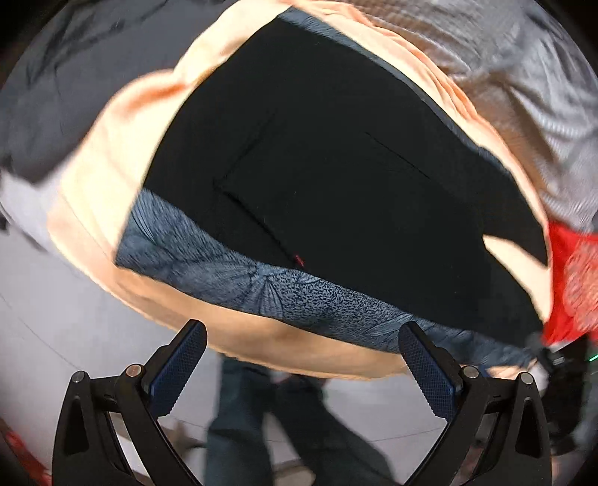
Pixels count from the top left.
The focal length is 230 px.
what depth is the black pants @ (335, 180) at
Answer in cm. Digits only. 19
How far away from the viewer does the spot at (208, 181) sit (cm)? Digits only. 16
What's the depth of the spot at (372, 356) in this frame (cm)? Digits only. 23
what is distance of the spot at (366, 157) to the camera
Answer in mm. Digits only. 209
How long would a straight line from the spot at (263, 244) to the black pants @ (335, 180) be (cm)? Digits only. 9
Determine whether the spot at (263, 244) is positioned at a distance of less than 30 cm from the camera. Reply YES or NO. YES
